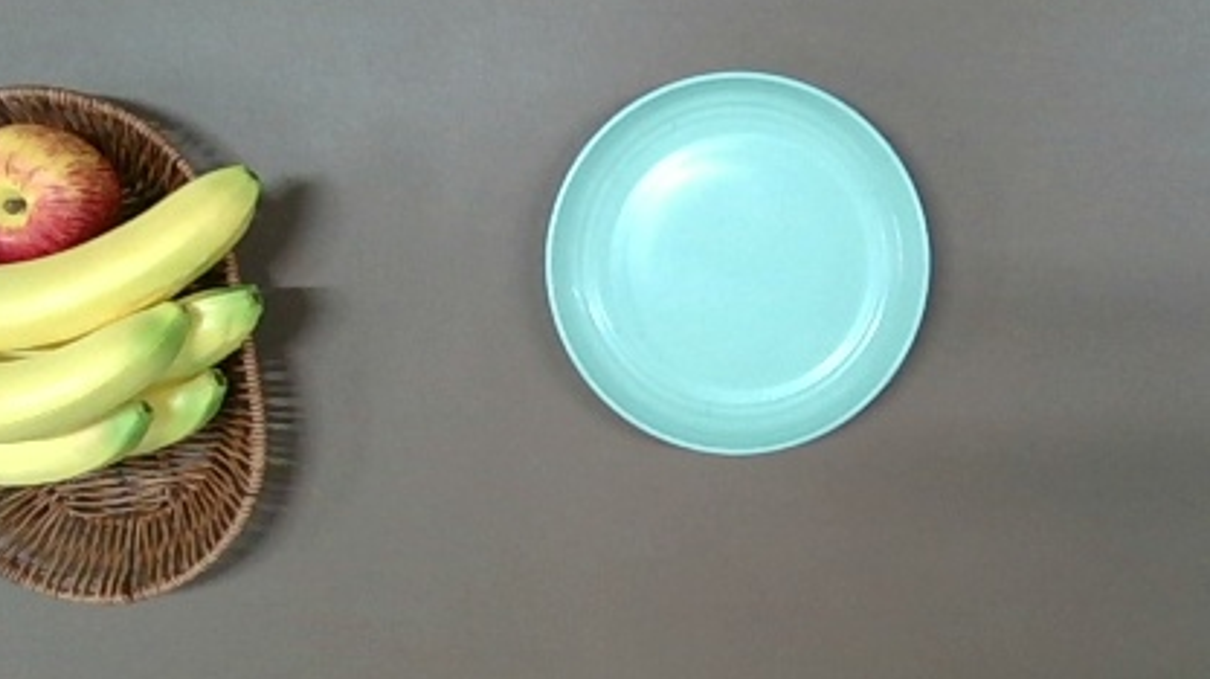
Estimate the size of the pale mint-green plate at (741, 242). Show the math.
Real size ≈ 19.9 cm
Edge pixels: (546, 262), (929, 262)
Size in pixels = 929 − 546 = 383 px
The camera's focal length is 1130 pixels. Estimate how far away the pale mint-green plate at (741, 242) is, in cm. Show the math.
Distance = focal length × real size / size in pixels = 1130 × 19.9 / 383 = 58.7 cm
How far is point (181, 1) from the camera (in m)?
0.596
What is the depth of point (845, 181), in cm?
59.2
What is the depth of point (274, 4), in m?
0.595
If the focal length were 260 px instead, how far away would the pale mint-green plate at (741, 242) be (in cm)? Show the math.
Distance = focal length × real size / size in pixels = 260 × 19.9 / 383 = 13.5 cm
